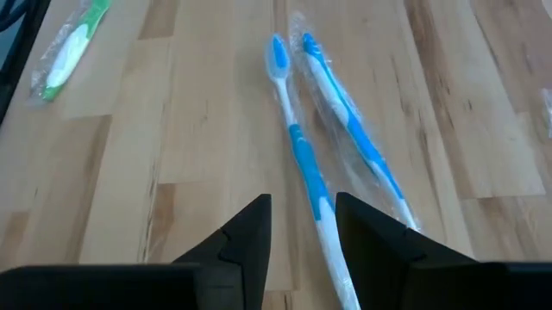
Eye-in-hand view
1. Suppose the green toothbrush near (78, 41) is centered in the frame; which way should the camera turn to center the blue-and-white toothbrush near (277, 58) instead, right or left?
Right
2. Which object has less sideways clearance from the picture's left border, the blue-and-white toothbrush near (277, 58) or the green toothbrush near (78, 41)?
The green toothbrush
